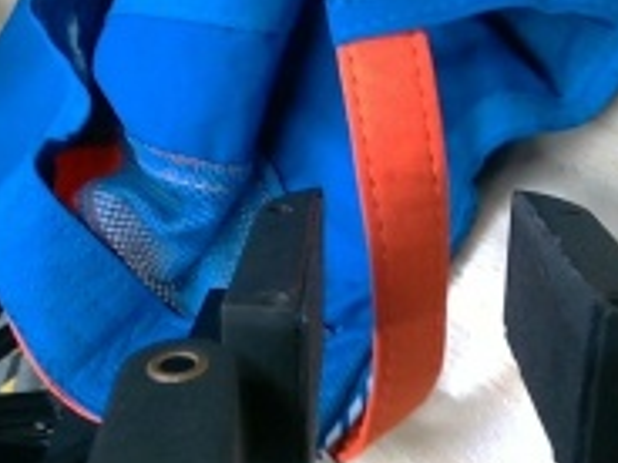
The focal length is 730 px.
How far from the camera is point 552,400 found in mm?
83

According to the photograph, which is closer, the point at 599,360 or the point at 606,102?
the point at 599,360

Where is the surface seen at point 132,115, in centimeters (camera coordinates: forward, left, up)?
(16.4, 3.9, 2.6)

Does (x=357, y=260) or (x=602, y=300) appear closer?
(x=602, y=300)

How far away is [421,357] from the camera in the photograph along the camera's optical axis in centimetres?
12.5

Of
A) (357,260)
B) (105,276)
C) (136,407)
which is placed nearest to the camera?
(136,407)

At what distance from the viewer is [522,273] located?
0.096 meters

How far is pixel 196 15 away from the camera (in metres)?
0.150

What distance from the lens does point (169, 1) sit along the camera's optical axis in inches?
6.05

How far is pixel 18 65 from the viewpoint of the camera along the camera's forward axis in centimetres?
23.9

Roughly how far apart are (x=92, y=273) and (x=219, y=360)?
0.112 m

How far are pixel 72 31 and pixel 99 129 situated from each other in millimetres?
39

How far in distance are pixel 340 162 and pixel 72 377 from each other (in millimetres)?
80

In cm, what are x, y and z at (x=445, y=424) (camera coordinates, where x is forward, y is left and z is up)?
(14.0, -2.6, -3.7)

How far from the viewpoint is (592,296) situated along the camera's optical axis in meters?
0.071

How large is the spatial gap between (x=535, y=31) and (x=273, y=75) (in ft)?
0.185

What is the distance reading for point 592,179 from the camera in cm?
12.2

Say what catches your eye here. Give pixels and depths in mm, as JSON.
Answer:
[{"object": "orange strap", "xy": [408, 219], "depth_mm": 113}]
